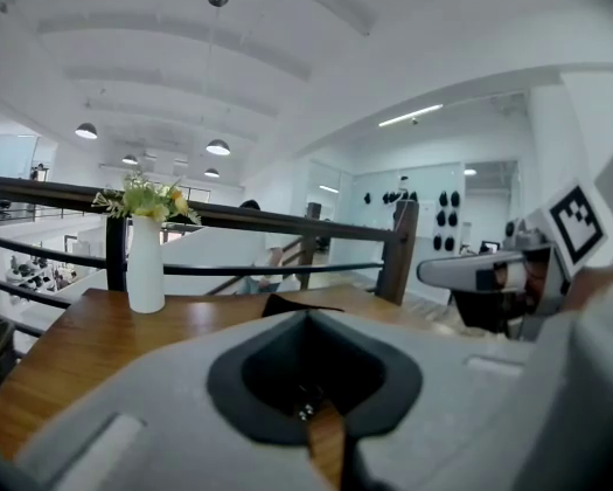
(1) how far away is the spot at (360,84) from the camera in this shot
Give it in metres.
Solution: 1.53 meters
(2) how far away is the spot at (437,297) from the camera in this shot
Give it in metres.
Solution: 2.94 meters
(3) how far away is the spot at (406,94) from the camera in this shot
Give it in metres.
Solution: 1.12 meters
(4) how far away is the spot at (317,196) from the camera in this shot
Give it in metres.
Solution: 4.09 meters
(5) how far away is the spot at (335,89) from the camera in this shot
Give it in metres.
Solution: 1.88 meters
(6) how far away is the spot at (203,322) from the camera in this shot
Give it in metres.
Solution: 0.39 meters
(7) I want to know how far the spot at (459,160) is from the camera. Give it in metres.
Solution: 2.42 meters
